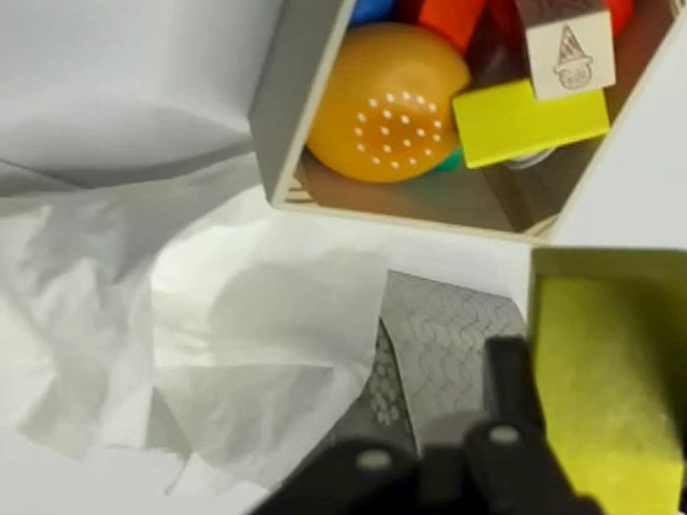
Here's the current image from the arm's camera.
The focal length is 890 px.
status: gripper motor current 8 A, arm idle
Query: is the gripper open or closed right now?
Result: Can't tell from this view, since the dark hardware at the bottom is blurry and cut off by the frame.
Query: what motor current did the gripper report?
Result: The gripper reported a motor current of 8 A.
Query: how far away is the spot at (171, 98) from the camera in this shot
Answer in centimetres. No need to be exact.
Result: 39
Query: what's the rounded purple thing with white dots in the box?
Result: It's orange, not purple.
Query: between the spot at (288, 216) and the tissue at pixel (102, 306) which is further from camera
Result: spot at (288, 216)
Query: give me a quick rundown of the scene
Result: A light wooden box at the top holds colorful toy-like pieces, including a rounded orange one with white dots, a yellow block and a wooden block with an ice cream drawing. Crumpled white tissue-like material lies on the left and center. Blurry black hardware and a yellow piece are at the lower right, next to a grey textured surface.
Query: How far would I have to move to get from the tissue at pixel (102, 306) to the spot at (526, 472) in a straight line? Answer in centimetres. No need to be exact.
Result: 28
